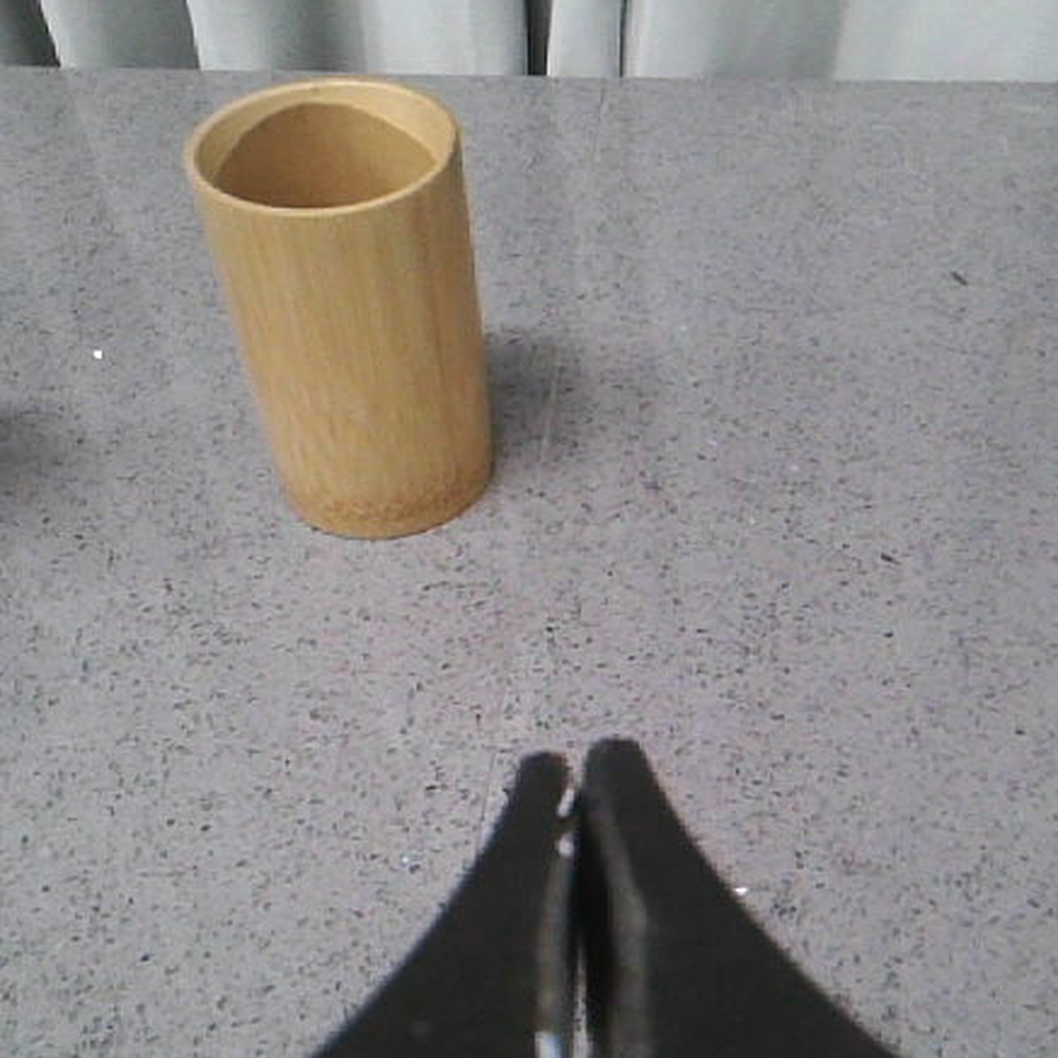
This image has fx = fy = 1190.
* **the bamboo holder real width:** 7 centimeters.
* **the bamboo holder max extent:** 15 centimeters.
* **the bamboo holder distance to camera:** 39 centimeters.
